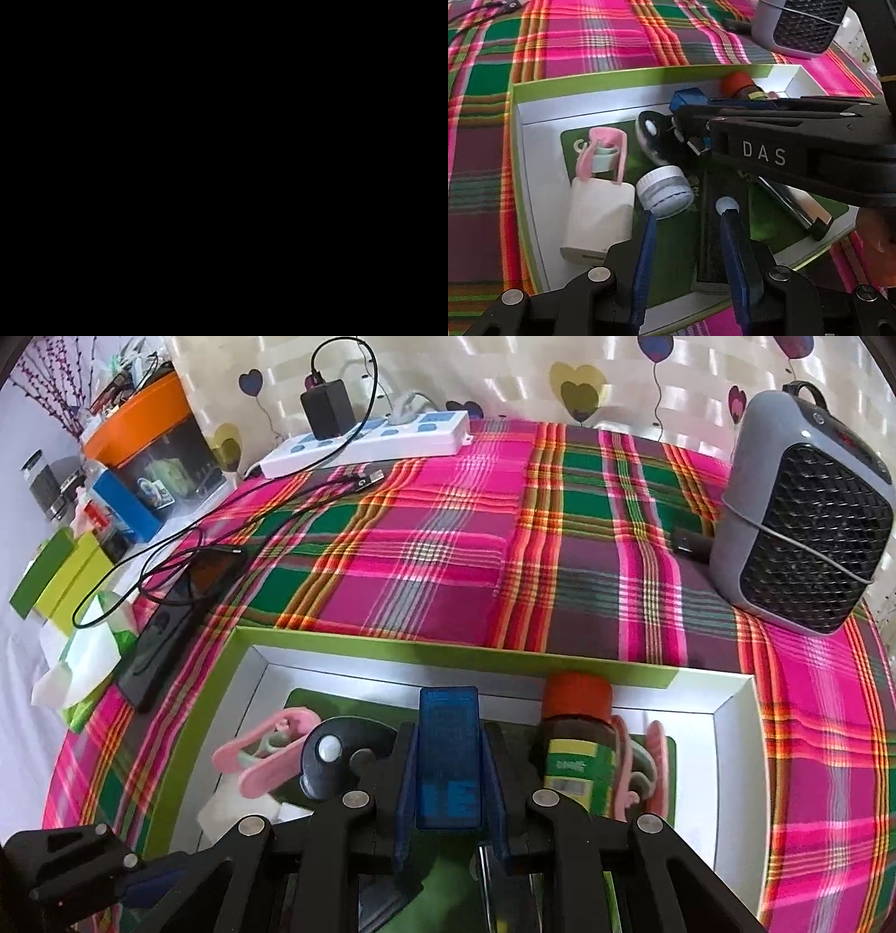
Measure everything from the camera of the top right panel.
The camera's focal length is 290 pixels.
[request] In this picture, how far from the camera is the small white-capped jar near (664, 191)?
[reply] 14.4 cm
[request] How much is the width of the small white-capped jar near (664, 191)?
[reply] 2.6 cm
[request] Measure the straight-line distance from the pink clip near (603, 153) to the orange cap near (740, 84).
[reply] 11.8 cm
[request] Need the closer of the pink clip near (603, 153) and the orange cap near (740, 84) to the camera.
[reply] the pink clip
